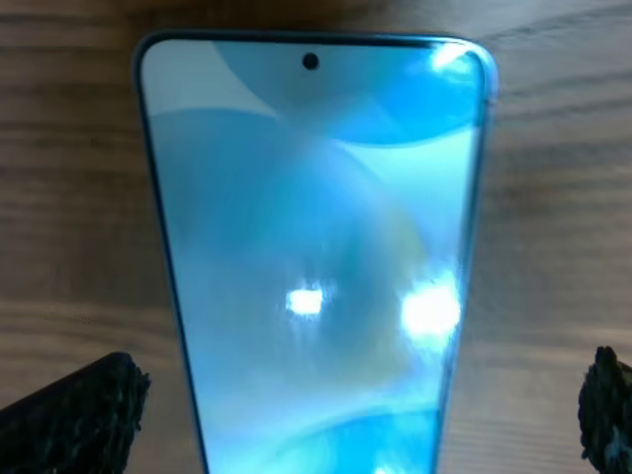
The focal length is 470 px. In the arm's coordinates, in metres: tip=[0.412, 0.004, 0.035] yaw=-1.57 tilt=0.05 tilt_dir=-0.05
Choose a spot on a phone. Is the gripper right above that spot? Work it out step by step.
Phone: at (315, 129)
Going straight down, the gripper lands at: (365, 295)
Offset right in the picture ≈ -0.012 m
Offset up in the picture ≈ 0.045 m
Picture right, in the arm's axes = (cos(yaw), sin(yaw)) = (cos(-1.57), sin(-1.57)) = (0.001, -1.000)
Picture up, in the arm's axes = (-sin(yaw), cos(yaw)) = (1.000, 0.001)
Move = offset right × picture right + offset up × picture up = -0.012 × (0.001, -1.000) + 0.045 × (1.000, 0.001) = (0.045, 0.012) m
Target = tip + move = (0.412, 0.004) + (0.045, 0.012) = (0.457, 0.016) m
Length of the move = √(0.045² + 0.012²) = 0.047 m
Lined up (within 0.02 m)? 0.047 ≥ 0.02, so no
